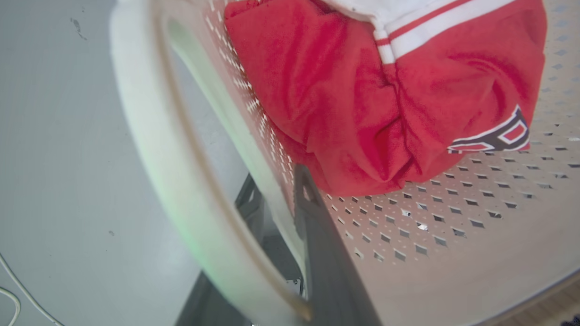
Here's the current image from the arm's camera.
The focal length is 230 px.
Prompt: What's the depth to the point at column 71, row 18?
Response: 0.372 metres.

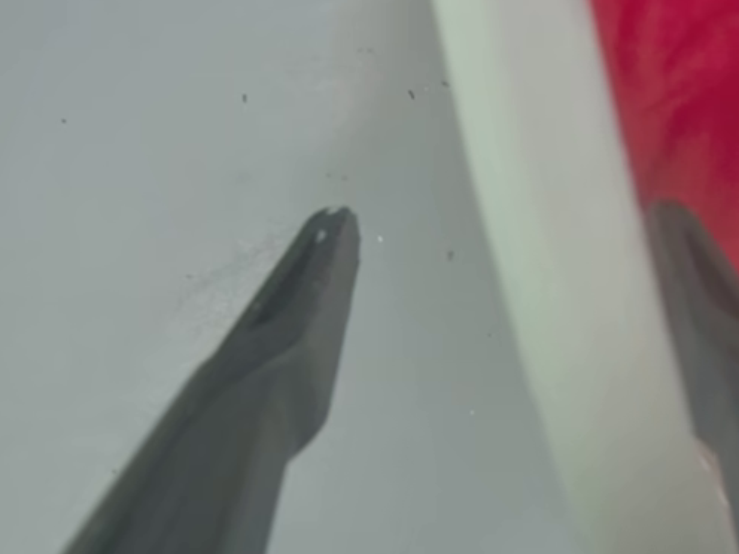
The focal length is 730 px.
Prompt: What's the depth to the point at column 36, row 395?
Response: 0.266 metres.

